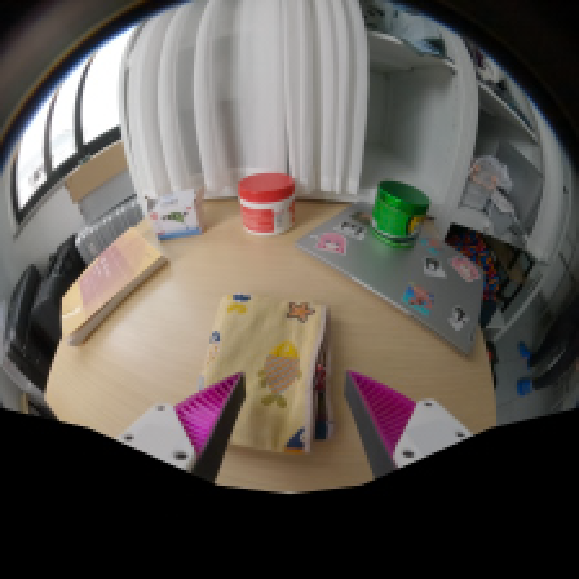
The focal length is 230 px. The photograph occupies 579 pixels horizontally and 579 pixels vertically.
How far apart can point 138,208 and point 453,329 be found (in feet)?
3.054

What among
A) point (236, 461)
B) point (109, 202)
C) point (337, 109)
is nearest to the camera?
point (236, 461)

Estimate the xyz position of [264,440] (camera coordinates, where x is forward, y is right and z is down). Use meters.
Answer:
(0.170, -0.023, 0.137)

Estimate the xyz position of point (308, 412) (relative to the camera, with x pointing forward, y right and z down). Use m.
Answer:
(0.181, 0.017, 0.111)

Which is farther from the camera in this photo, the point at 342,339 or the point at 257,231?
the point at 257,231

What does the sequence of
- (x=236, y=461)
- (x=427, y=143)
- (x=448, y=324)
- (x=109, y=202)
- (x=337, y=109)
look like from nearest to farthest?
1. (x=236, y=461)
2. (x=448, y=324)
3. (x=337, y=109)
4. (x=427, y=143)
5. (x=109, y=202)

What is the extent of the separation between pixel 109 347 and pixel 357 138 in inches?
20.59

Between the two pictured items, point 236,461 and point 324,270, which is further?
point 324,270

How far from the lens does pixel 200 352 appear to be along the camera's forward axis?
9.59 inches

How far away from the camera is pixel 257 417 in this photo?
0.614 ft

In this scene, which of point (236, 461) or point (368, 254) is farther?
point (368, 254)

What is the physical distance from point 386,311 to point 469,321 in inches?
5.27

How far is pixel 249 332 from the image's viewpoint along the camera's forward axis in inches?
10.02

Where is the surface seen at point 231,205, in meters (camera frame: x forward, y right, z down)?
(0.470, -0.130, -0.186)

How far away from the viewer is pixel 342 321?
0.274m

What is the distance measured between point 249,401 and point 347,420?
10.0cm

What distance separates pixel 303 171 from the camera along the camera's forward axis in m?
0.367

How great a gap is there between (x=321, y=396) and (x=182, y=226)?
0.370 meters

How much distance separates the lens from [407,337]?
0.255 m

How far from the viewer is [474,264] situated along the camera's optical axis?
0.319 meters

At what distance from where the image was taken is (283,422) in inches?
7.22

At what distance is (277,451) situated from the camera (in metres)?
0.163

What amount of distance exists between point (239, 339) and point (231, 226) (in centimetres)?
25.1
